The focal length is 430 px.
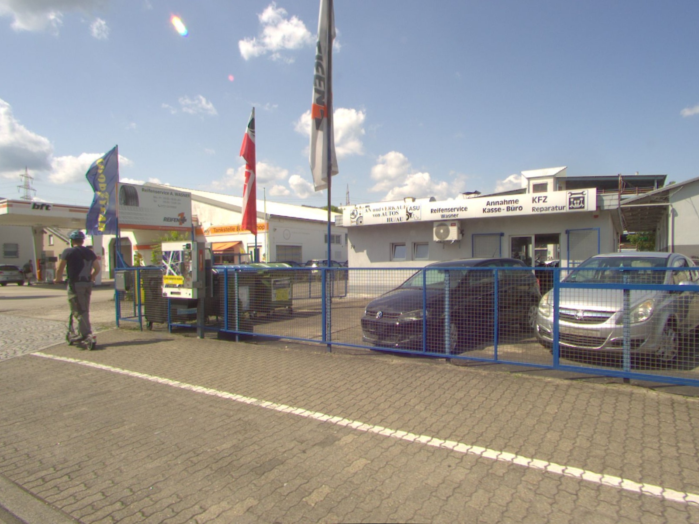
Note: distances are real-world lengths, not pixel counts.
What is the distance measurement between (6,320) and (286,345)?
8.60 metres

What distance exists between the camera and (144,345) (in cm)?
761

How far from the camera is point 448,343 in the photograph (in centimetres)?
625

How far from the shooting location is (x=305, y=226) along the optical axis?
33.9m

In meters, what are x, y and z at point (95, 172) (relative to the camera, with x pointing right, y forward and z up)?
(-10.21, 18.14, 3.49)

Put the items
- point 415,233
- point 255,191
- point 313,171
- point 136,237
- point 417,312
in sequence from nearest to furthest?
point 417,312, point 313,171, point 255,191, point 415,233, point 136,237

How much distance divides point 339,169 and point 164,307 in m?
5.04

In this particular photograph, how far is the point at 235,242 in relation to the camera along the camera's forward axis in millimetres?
32396

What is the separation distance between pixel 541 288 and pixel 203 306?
6.36 metres

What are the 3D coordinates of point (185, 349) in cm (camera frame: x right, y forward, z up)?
(-265, 713, -137)

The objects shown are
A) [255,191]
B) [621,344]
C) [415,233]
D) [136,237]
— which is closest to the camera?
[621,344]

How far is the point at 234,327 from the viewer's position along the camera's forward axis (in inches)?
321

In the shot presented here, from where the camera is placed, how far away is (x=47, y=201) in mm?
26976

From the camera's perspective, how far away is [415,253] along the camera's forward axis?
53.4 ft

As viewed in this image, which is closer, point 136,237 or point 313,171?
point 313,171

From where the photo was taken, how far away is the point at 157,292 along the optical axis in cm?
925

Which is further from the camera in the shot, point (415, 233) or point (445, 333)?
point (415, 233)

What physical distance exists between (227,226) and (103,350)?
87.5ft

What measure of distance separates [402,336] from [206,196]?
3164 cm

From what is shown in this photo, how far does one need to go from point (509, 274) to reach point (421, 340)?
4.68ft

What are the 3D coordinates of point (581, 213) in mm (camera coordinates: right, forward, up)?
(7152, 12796, 1445)

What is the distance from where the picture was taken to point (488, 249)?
14.5 m

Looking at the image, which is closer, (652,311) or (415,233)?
(652,311)
